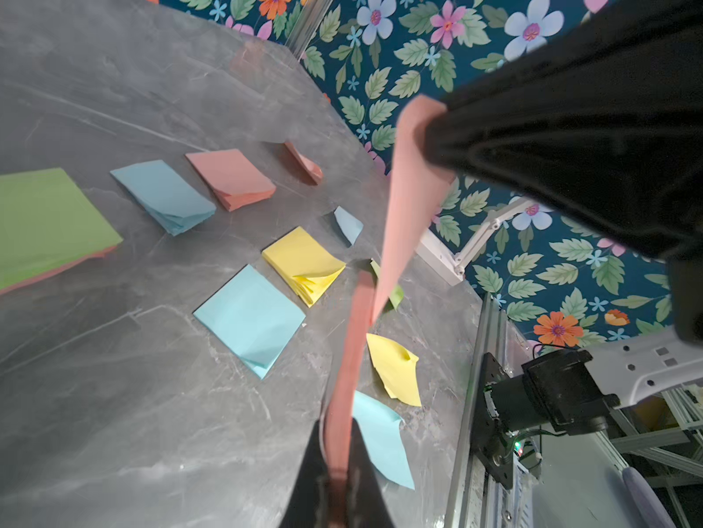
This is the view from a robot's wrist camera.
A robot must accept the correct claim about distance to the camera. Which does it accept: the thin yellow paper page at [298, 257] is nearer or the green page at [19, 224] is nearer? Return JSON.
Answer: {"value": "the green page is nearer"}
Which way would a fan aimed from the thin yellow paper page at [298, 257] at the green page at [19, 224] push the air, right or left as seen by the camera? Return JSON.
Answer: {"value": "left"}
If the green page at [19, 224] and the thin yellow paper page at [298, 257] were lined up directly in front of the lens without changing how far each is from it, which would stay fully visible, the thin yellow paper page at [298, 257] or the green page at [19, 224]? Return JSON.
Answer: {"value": "the green page"}
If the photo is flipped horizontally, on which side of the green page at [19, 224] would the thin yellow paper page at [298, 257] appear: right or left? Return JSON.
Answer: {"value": "left"}
